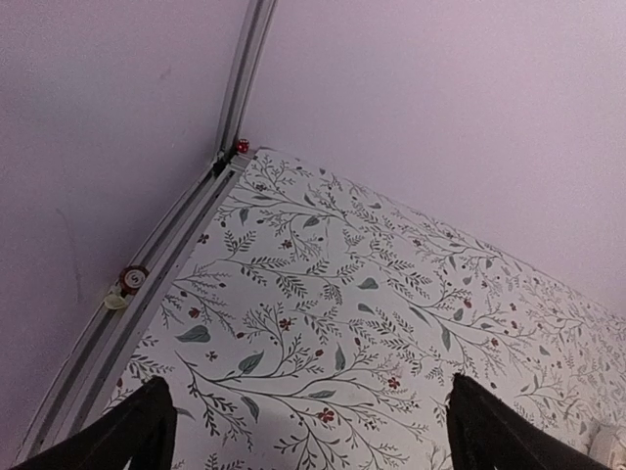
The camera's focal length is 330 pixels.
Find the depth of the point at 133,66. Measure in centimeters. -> 22.1 cm
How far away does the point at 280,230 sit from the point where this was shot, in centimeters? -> 43.8 cm
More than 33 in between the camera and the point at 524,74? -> No
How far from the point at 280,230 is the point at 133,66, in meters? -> 0.275 m
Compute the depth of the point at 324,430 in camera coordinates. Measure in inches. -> 11.0 in
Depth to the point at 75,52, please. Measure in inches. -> 6.0 in
